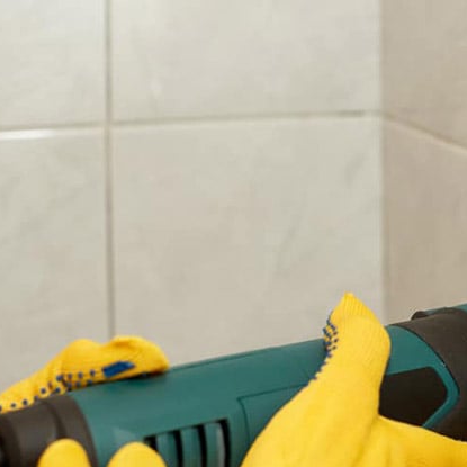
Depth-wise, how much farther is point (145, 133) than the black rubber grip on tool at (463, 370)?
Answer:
0.47 meters
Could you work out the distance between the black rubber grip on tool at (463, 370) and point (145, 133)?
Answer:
0.56 meters
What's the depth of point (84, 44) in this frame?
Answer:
1.39 meters
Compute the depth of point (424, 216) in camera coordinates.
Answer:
1.37 meters
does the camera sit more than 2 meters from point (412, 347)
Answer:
no
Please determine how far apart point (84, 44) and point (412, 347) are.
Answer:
0.56 meters
